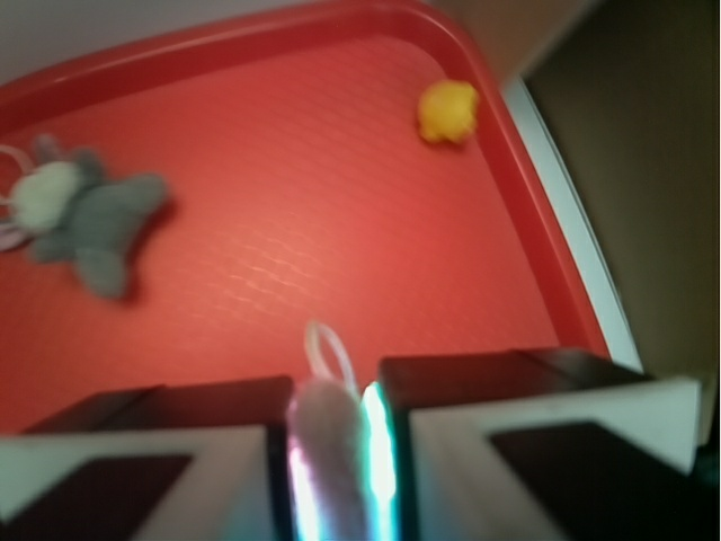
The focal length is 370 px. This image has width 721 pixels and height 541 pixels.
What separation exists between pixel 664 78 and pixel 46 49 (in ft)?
1.01

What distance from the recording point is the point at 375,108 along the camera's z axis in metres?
0.20

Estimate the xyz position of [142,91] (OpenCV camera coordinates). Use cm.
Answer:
(-10.3, -9.5, 18.5)

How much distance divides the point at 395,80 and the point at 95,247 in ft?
0.58

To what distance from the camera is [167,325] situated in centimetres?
17.3

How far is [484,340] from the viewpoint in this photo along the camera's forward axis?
0.20 meters

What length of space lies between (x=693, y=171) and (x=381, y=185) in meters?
0.16

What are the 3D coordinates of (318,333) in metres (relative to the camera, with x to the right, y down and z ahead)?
(-0.012, 0.028, 0.184)

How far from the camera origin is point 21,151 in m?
0.17

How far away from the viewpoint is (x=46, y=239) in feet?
0.47

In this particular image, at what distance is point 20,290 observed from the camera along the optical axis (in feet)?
0.53

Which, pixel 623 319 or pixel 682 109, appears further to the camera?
pixel 623 319

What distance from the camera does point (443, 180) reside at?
20.7cm

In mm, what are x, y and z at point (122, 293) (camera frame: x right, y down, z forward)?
(-104, 8, 171)

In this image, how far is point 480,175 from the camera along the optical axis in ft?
0.69

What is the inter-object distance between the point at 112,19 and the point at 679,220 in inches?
12.24

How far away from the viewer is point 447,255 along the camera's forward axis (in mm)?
201

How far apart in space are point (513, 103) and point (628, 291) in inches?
5.39

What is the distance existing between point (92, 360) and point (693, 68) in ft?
1.01

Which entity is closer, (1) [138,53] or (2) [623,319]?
(1) [138,53]

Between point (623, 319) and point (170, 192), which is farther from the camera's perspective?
point (623, 319)
